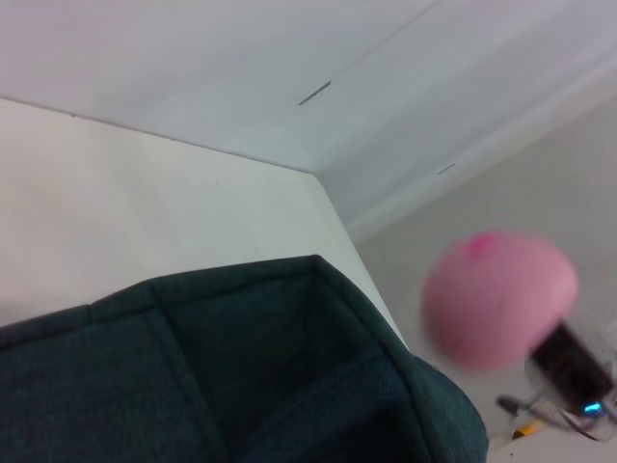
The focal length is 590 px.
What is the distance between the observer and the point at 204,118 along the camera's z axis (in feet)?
1.904

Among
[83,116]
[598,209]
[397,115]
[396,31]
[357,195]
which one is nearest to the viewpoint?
[83,116]

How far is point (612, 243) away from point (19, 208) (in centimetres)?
131.1

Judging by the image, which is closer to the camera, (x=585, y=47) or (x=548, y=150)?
(x=585, y=47)

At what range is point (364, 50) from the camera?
1.956 ft

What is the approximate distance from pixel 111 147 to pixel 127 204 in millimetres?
57

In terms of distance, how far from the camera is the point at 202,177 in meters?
0.611

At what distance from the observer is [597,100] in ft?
4.140

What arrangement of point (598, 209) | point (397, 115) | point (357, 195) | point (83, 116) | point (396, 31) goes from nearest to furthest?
point (83, 116) → point (396, 31) → point (397, 115) → point (357, 195) → point (598, 209)

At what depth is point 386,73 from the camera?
671 mm

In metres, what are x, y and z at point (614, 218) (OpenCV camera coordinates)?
(0.704, -0.036, 1.340)

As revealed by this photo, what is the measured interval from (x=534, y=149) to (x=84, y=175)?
3.839 feet

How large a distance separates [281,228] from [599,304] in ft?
3.255

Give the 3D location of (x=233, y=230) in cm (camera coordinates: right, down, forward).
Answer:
(-7.2, -0.5, 61.2)

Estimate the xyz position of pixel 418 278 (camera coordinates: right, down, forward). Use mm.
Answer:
(300, 113, 1516)

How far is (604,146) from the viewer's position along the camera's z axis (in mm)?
1322

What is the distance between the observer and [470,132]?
1.058 metres

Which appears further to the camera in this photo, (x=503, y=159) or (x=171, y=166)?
(x=503, y=159)

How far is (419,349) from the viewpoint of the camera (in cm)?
152.9

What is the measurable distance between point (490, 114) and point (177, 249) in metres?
0.688

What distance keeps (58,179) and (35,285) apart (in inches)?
3.76

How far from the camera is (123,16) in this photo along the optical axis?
0.400 m

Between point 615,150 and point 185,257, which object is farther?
point 615,150
